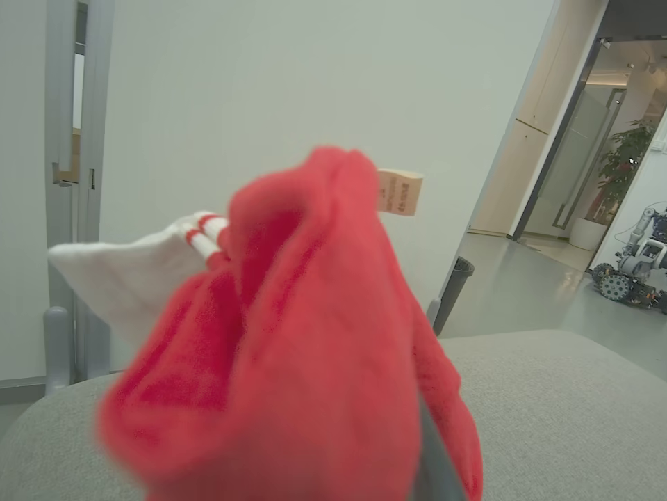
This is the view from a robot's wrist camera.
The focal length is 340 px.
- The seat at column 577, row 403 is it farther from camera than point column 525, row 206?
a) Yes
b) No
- b
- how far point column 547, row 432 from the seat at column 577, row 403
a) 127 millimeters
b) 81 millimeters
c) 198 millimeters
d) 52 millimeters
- a
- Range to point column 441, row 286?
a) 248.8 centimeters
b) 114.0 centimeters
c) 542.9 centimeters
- b
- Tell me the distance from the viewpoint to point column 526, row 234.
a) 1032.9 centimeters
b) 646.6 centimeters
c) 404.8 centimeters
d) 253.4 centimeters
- c
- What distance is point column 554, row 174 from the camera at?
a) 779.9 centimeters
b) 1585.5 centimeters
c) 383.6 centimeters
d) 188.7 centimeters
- c
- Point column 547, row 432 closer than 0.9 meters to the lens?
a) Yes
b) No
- a
